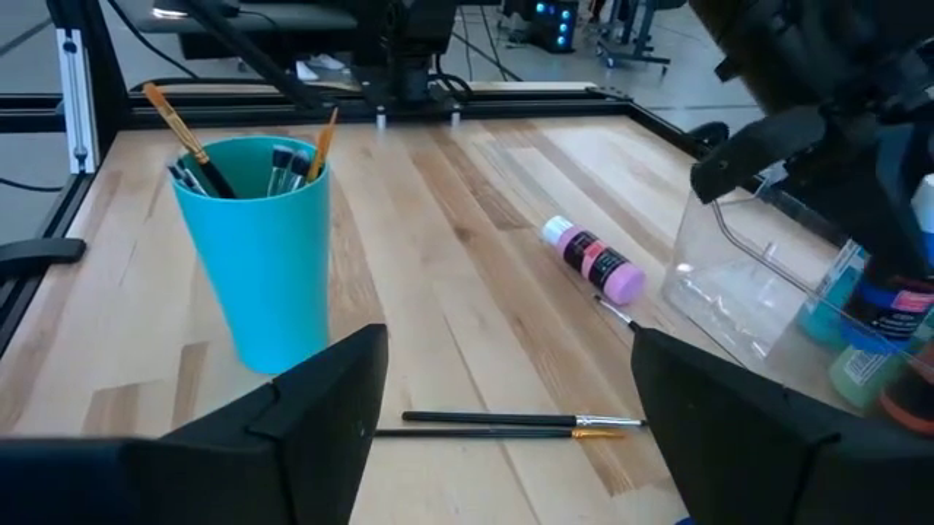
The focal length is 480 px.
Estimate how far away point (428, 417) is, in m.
0.282
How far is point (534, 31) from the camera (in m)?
4.776
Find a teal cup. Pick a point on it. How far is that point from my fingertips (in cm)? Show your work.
Where the fingertips would meet: at (513, 344), depth ≈ 10.9 cm
Teal cup: at (257, 232), depth ≈ 23.2 cm
Forward = object depth - fingertip depth = 23.2 - 10.9 = 12.3 cm
Right of the fingertips ≈ -11.3 cm
Down from the fingertips ≈ -3.4 cm
Total distance = sqrt(forward^2 + right^2 + down^2) = sqrt(12.3^2 + (-11.3)^2 + (-3.4)^2) = 17.0 cm
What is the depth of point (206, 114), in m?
0.574
